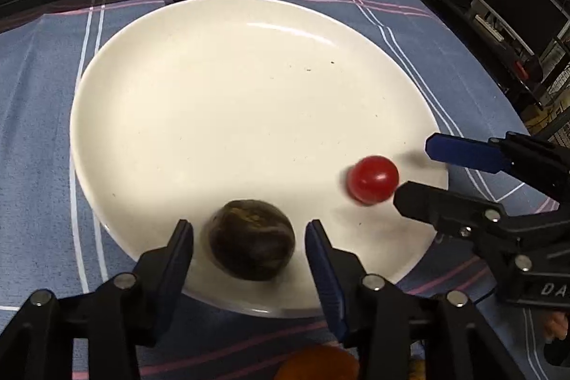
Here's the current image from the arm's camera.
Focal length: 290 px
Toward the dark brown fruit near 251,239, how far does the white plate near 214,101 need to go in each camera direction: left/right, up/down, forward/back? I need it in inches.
right by 1.0, down by 2.9, back by 3.0
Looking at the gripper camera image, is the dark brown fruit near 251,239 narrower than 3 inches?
Yep
